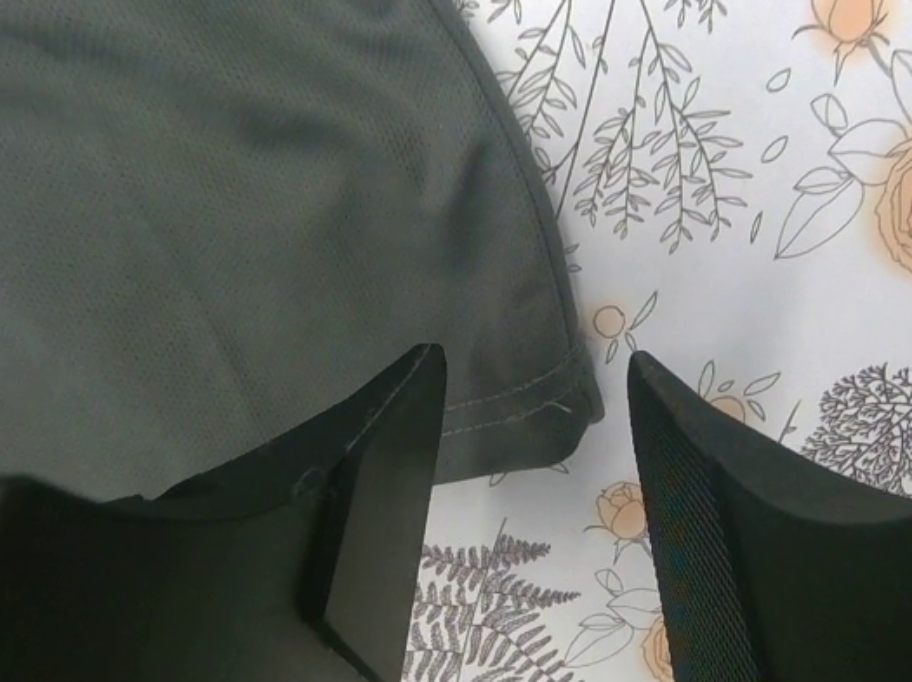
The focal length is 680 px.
Suppose the photo fades out column by column, beginning on the left. Is the cloth @ (266, 179) gone before the middle of the picture? Answer in JSON. -> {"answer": "yes"}
Would a person facing the camera need to reach to their left to get the cloth @ (266, 179)? Answer in JSON. -> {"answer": "no"}
